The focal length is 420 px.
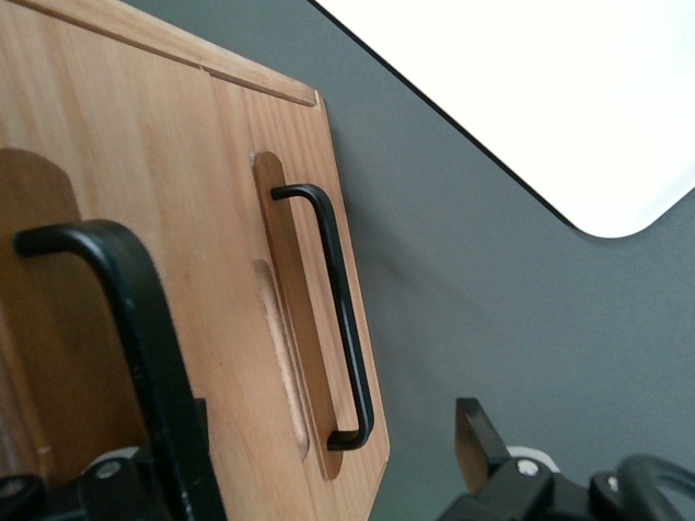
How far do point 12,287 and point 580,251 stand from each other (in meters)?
0.339

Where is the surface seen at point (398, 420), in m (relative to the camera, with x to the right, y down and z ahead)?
(0.050, 0.155, 0.405)

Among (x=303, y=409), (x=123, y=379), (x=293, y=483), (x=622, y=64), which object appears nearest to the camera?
(x=123, y=379)

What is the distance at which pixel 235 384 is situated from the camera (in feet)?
0.635

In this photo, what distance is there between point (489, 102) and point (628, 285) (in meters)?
0.174

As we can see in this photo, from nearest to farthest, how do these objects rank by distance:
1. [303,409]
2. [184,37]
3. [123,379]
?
[123,379] < [184,37] < [303,409]

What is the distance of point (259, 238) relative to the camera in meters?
0.233

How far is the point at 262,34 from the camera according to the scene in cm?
36.4

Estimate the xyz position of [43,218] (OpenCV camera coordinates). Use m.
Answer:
(-0.085, -0.012, 0.117)

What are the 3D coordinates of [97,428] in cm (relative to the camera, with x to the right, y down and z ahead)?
(-7.2, 4.8, 12.1)

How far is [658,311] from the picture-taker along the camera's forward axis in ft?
1.020

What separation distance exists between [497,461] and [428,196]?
0.269 m

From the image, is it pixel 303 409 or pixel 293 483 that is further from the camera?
pixel 303 409

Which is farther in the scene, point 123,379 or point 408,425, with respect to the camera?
point 408,425

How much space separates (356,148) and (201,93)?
179 mm

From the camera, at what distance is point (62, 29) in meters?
0.134

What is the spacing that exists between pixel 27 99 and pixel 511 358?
35.4 cm

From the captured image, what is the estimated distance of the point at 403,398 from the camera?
399 millimetres

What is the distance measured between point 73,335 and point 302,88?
0.863 ft

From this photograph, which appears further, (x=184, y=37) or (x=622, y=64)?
(x=622, y=64)

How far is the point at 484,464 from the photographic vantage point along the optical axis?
4.12 inches

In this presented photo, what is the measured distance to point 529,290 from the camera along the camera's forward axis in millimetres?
339

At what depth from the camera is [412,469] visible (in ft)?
1.352
